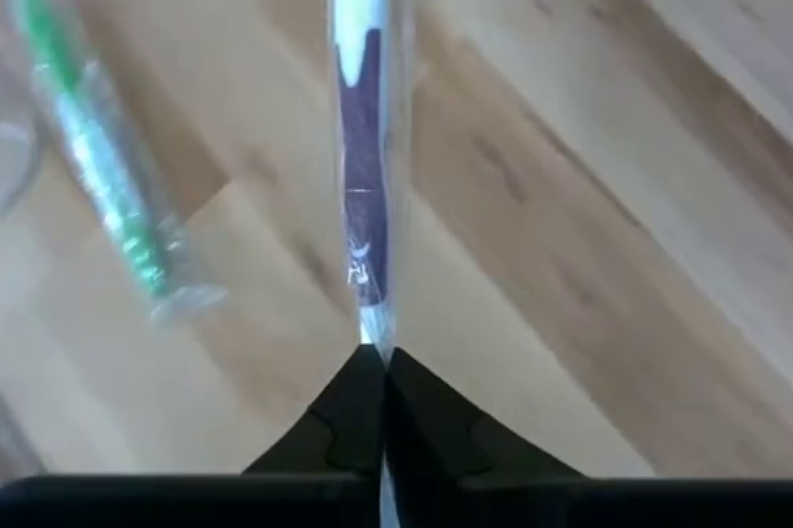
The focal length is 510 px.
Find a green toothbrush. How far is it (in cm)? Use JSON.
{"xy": [101, 162], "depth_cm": 17.3}
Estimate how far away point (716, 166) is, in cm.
14.3
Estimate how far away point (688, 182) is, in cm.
14.4
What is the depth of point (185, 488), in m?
0.034
